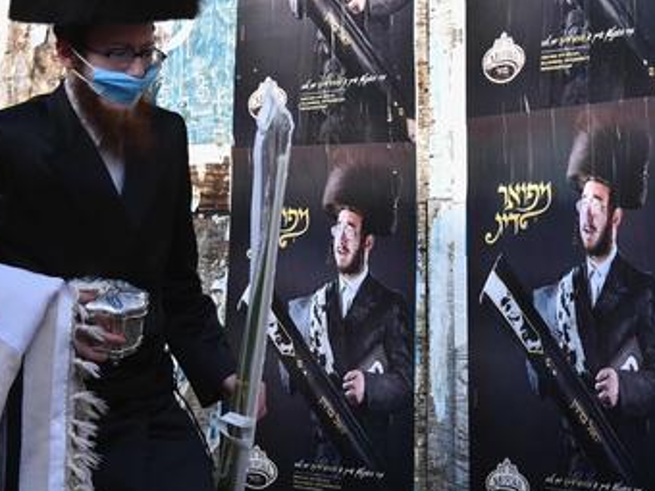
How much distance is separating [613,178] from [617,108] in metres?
0.18

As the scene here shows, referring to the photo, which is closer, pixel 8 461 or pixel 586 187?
pixel 8 461

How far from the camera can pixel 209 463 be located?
288cm

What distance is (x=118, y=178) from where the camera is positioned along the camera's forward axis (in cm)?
279

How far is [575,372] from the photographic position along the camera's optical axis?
3781 mm

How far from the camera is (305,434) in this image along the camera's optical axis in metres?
4.44

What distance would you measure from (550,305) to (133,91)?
153 cm

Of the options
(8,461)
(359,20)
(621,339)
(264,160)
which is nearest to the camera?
(8,461)

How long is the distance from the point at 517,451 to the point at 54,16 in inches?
74.2

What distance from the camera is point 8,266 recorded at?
2532 millimetres

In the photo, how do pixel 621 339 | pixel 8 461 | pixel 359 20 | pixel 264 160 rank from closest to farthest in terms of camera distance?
pixel 8 461 → pixel 264 160 → pixel 621 339 → pixel 359 20

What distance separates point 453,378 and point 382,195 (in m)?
0.61

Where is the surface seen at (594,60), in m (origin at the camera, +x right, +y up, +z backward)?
(0.71, 0.49, -3.72)

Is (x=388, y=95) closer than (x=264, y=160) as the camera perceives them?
No

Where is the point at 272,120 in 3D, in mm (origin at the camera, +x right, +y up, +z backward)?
(-113, 259, -2845)

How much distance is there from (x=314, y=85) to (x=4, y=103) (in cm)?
149

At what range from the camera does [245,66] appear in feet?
15.1

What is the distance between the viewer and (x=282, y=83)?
4509 mm

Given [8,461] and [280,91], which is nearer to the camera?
[8,461]

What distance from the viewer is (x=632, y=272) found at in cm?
363

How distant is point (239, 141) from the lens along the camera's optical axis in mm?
4630

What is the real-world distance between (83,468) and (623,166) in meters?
1.76

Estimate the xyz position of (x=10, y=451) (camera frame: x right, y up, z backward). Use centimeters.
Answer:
(-57, -37, -244)
